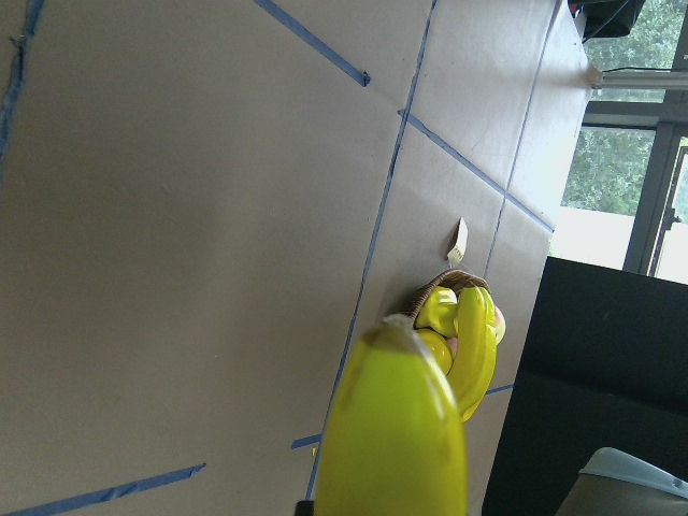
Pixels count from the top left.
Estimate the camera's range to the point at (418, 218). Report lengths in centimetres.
It's about 67.4 centimetres away.
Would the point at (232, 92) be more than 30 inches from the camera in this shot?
No.
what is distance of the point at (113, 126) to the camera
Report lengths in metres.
Roughly 0.321 metres from the viewpoint.
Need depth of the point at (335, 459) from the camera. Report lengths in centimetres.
Somewhere near 15.9 centimetres.
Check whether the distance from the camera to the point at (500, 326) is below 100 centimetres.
Yes.
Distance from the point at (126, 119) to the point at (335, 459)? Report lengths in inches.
That's roughly 10.5 inches.
